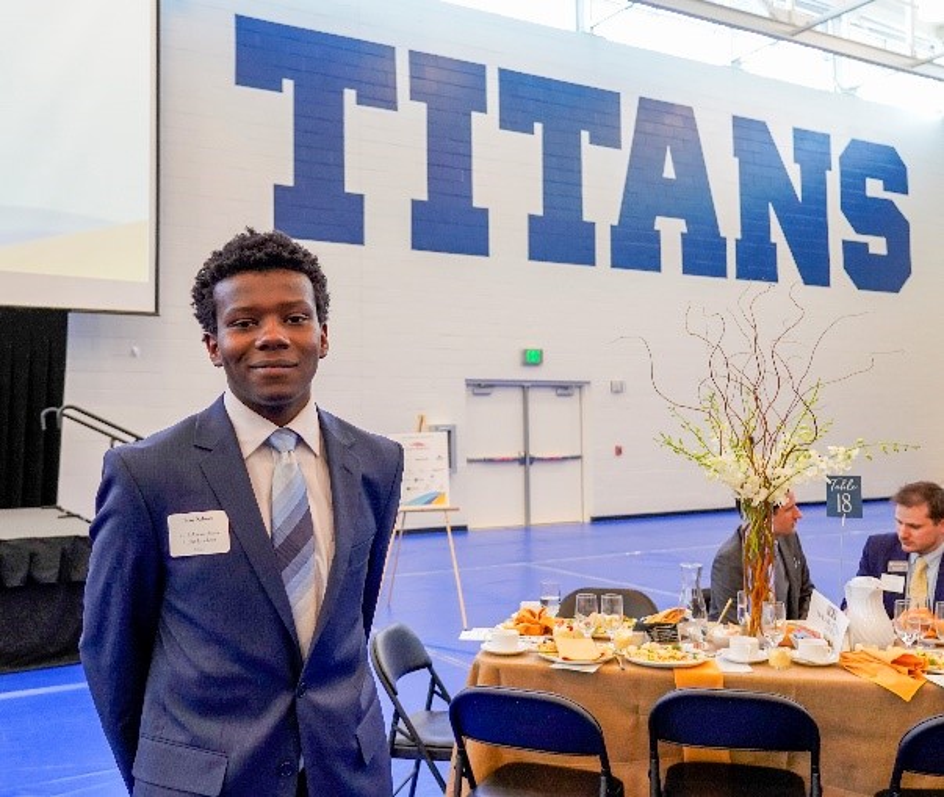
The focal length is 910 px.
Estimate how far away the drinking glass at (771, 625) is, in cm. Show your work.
Edge pixels: (773, 601), (773, 648)
True size ≈ 16.0 cm
Apparent size = 648 − 601 = 47 px
Distance = focal length × true size ÷ apparent size = 910 × 16.0 ÷ 47 = 309.8 cm
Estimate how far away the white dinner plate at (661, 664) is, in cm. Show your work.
Edge pixels: (624, 661), (706, 662)
True size ≈ 25.1 cm
Apparent size = √((706 − 624)² + (662 − 661)²) = 82 px
Distance = focal length × true size ÷ apparent size = 910 × 25.1 ÷ 82 = 278.5 cm
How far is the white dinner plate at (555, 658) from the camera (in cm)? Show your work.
Edge pixels: (540, 657), (613, 656)
True size ≈ 23.3 cm
Apparent size = √((613 − 540)² + (657 − 656)²) = 73 px
Distance = focal length × true size ÷ apparent size = 910 × 23.3 ÷ 73 = 290.5 cm
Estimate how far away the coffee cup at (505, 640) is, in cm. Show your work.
Edge pixels: (486, 642), (520, 642)
True size ≈ 11.1 cm
Apparent size = 520 − 486 = 34 px
Distance = focal length × true size ÷ apparent size = 910 × 11.1 ÷ 34 = 297.1 cm
